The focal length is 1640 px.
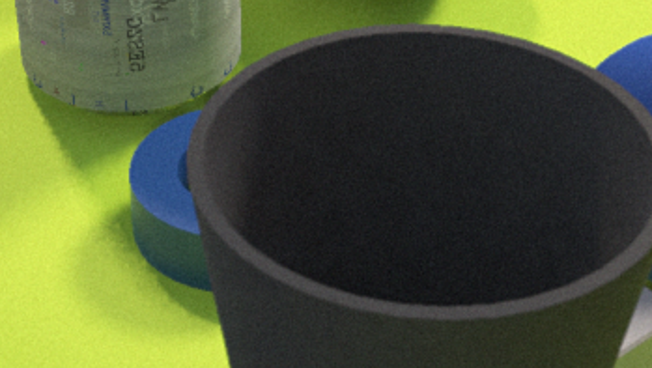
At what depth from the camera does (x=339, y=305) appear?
0.911ft

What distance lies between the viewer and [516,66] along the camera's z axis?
13.46 inches

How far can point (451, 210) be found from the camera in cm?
36.4

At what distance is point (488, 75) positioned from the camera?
34.6cm

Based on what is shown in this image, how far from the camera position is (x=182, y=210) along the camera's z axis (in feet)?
1.393

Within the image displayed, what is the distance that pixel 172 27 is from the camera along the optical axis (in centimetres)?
46.7
